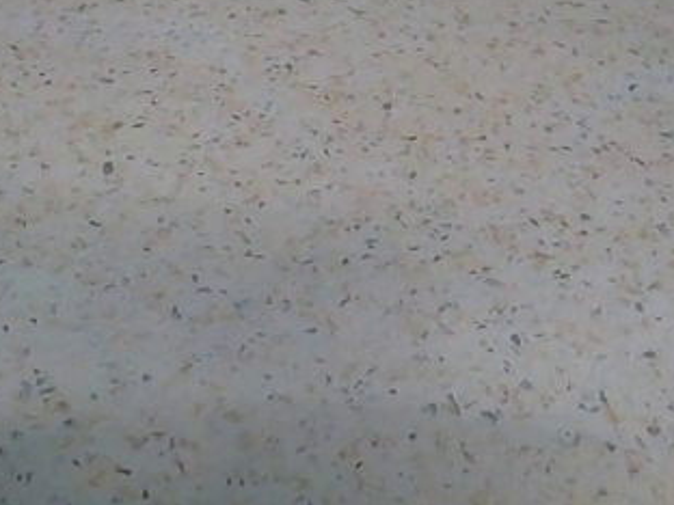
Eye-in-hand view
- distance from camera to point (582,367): 22.6cm.
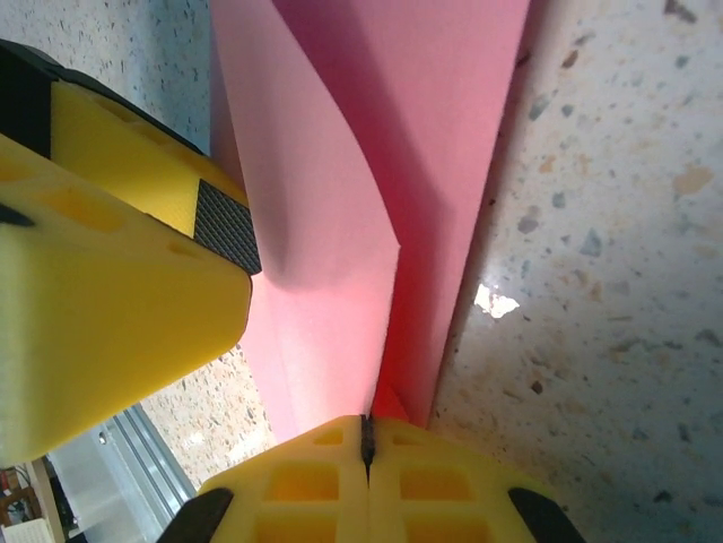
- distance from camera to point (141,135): 10.7cm.
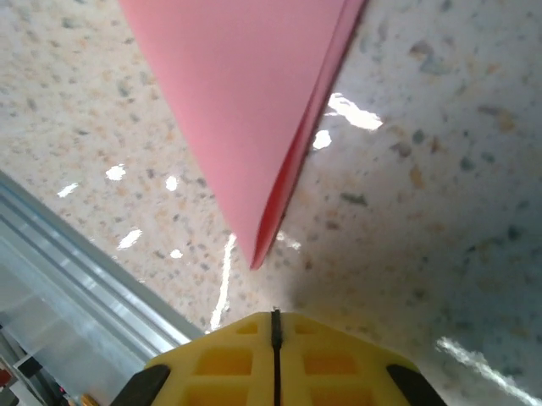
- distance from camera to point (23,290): 30.9cm.
